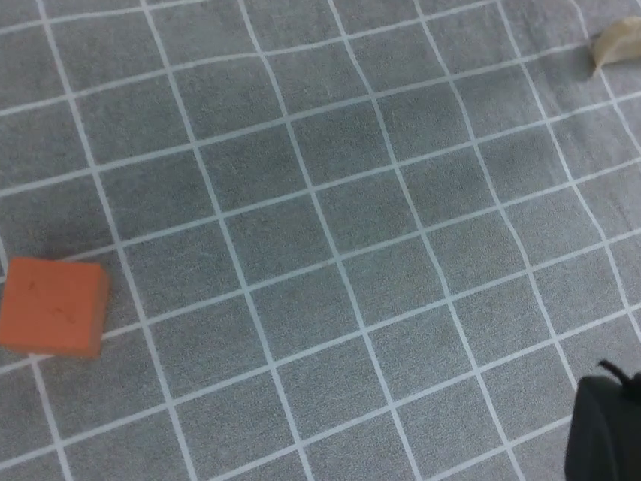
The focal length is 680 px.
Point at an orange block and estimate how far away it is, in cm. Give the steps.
Pixel: (56, 290)
Endpoints: (48, 353), (57, 261)
Apparent size = sqrt((57 - 48)^2 + (353 - 261)^2) = 92 px
Physical size: about 3.7 cm
Depth = focal length * physical size / apparent size = 680 * 3.7 / 92 = 27.3 cm
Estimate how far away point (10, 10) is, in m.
0.330
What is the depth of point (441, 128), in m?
0.371
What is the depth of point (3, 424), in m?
0.287
